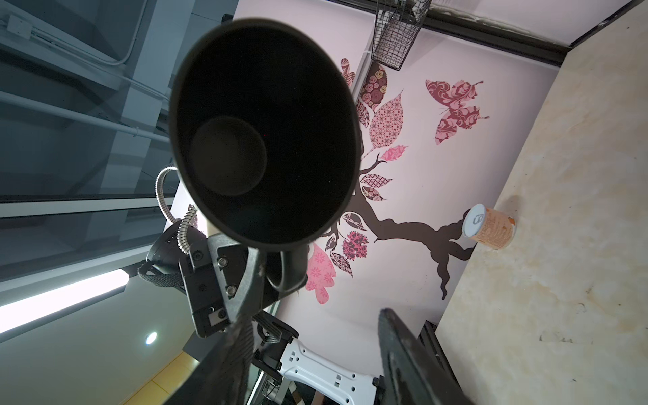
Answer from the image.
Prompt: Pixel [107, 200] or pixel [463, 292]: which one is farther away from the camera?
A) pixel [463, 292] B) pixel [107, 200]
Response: B) pixel [107, 200]

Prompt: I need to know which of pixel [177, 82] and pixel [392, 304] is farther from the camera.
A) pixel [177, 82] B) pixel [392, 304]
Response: B) pixel [392, 304]

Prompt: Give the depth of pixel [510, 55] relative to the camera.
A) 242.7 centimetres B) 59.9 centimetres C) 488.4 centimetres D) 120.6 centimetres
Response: B) 59.9 centimetres

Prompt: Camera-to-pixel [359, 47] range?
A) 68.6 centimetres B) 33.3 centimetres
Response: A) 68.6 centimetres

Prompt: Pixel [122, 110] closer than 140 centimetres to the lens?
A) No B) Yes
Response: A) No

